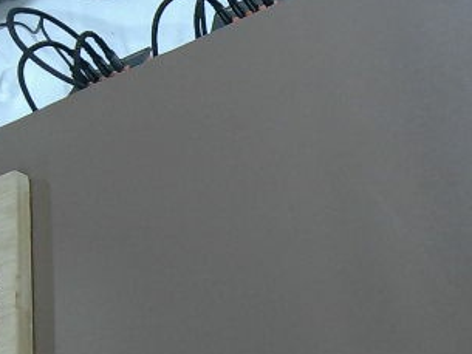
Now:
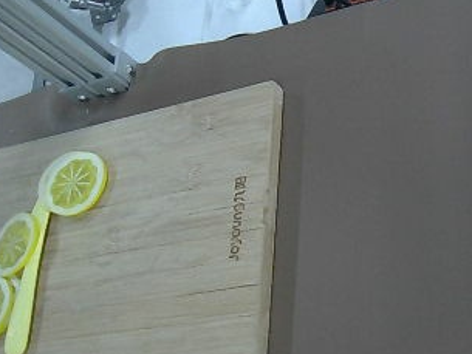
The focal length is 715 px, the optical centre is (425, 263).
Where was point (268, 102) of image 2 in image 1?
[12, 192]
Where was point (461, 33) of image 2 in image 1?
[182, 99]
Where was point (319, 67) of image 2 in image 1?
[60, 149]
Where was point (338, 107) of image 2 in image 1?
[80, 185]
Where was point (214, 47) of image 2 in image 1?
out of view
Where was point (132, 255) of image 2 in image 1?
out of view
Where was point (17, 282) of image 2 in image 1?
out of view
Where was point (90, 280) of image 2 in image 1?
out of view
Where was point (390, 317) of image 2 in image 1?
out of view
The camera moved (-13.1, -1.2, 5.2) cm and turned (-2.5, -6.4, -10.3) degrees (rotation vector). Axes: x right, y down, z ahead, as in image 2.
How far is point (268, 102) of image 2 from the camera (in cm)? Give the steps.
Same point in image 1: (12, 192)
Lens distortion: small
Without the rotation = (12, 192) rotated by (2.5, 6.4, 10.3) degrees = (130, 103)
Shift in x = 130 - 268 = -138 px
Pixels from centre = 130 - 425 = -295 px
Depth = (focal length * move right - pixels from centre * move ahead) / shift = (715 * (-13.1) - (-295) * 5.2) / (-138) = (-9366.5 - (-1534)) / (-138) = -7832.5 / (-138) = 56.8 cm
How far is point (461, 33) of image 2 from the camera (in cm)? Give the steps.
Same point in image 1: (182, 99)
Lens distortion: small
Without the rotation = (182, 99) rotated by (2.5, 6.4, 10.3) degrees = (300, 38)
Shift in x = 300 - 461 = -161 px
Pixels from centre = 300 - 425 = -125 px
Depth = (focal length * move right - pixels from centre * move ahead) / shift = (715 * (-13.1) - (-125) * 5.2) / (-161) = (-9366.5 - (-650)) / (-161) = -8716.5 / (-161) = 54.1 cm
